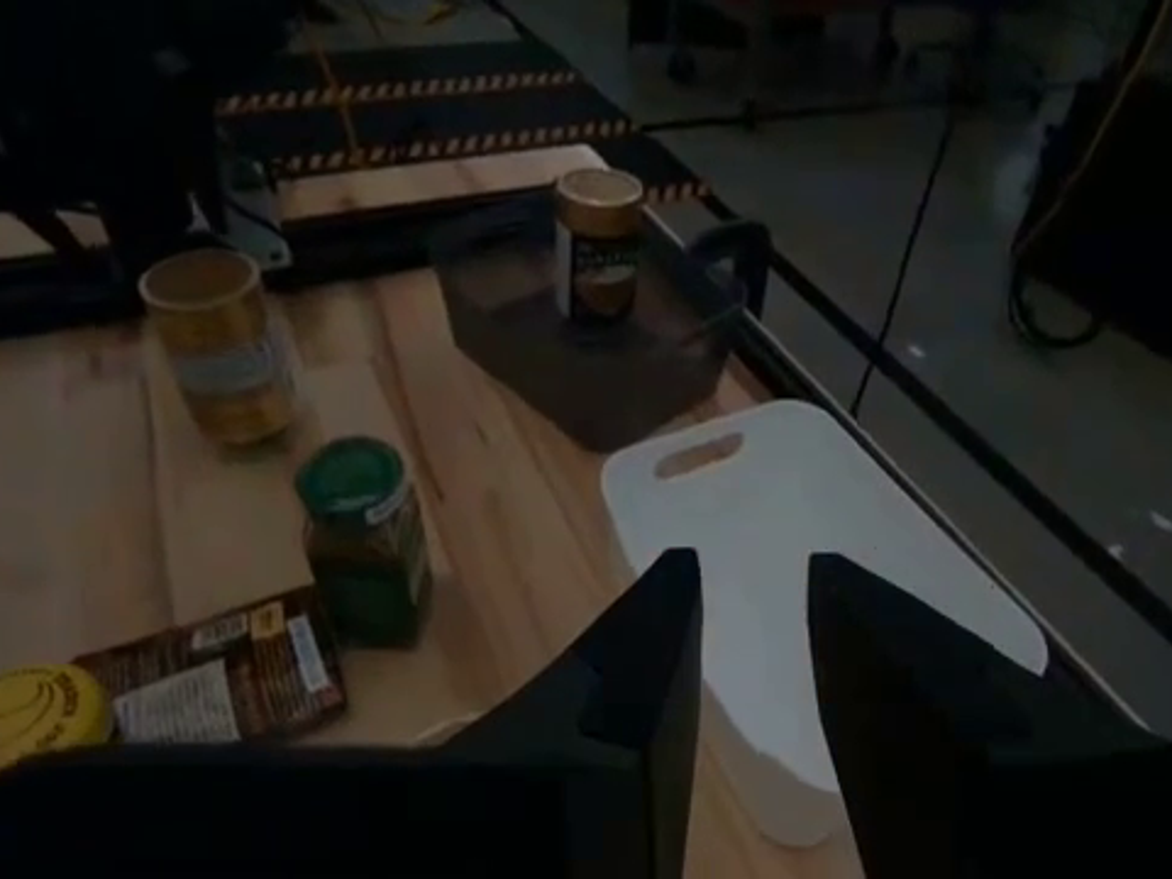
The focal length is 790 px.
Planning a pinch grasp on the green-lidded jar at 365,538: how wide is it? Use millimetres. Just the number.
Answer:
50
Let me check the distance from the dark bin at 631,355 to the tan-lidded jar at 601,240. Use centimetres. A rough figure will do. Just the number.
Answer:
11
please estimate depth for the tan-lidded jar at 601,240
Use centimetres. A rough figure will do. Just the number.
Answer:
53
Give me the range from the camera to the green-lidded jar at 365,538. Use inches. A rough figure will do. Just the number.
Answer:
13
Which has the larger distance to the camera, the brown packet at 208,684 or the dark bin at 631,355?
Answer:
dark bin
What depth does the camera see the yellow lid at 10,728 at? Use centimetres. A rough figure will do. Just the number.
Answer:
24
